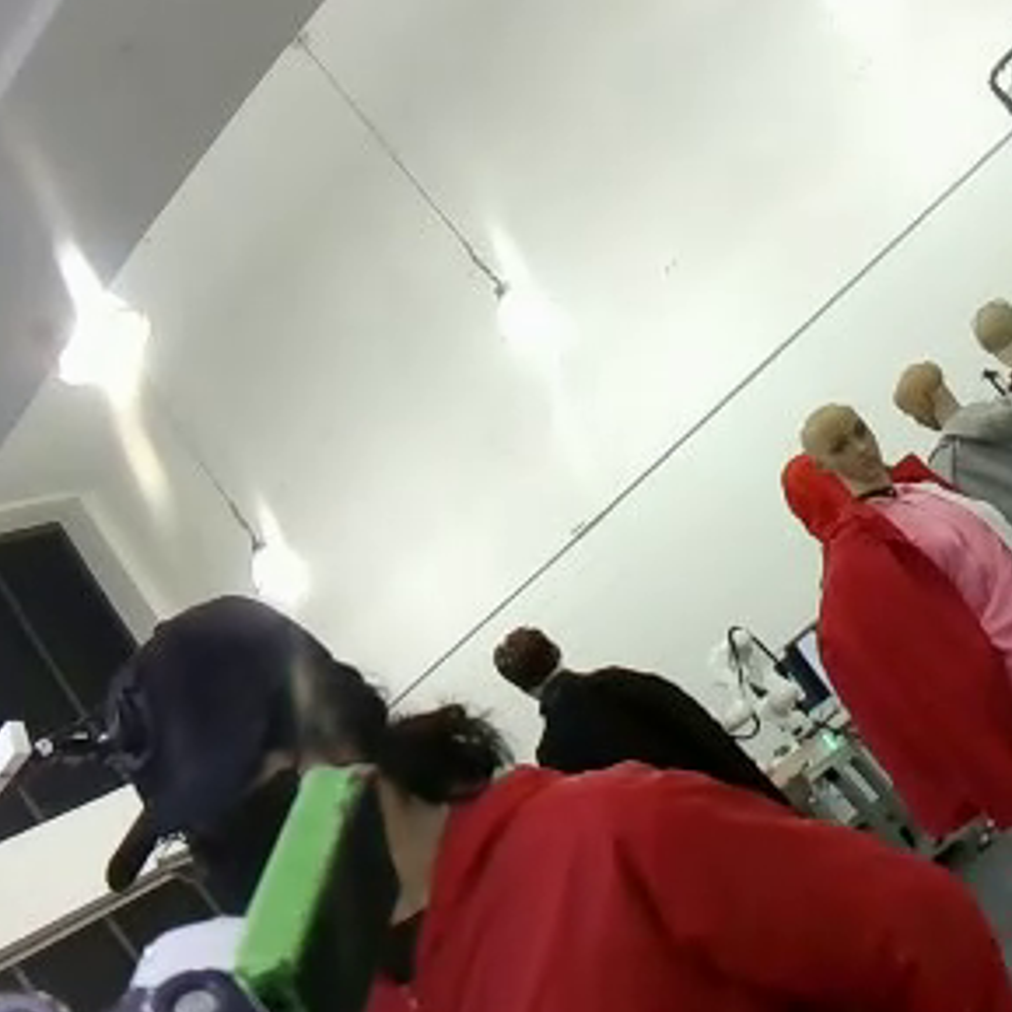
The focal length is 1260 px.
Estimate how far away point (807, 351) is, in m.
6.393
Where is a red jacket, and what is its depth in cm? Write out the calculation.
Position in the image: (915, 667)
Endpoints: (832, 685), (969, 607)
Apparent size = √((969 − 832)² + (685 − 607)²) = 158 px
Actual size ≈ 31.7 cm
Depth = focal length × actual size ÷ apparent size = 1260 × 31.7 ÷ 158 = 252.8 cm
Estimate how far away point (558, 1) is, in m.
6.293
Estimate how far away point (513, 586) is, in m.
6.833
